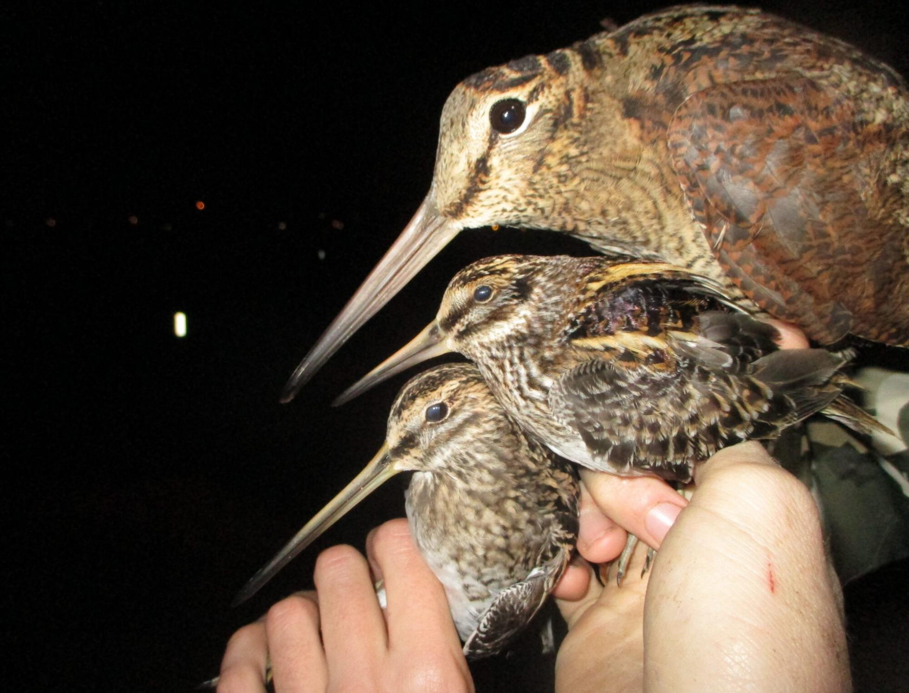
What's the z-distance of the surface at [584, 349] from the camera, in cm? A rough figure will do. Roughly 19 cm.
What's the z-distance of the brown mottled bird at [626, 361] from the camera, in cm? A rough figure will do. Roughly 18 cm.
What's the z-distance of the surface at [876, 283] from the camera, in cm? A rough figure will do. Roughly 19 cm.
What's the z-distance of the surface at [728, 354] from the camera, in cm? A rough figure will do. Roughly 18 cm.
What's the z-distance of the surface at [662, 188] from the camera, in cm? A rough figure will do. Roughly 19 cm.
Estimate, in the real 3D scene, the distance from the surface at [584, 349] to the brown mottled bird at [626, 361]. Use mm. 15 mm or so.
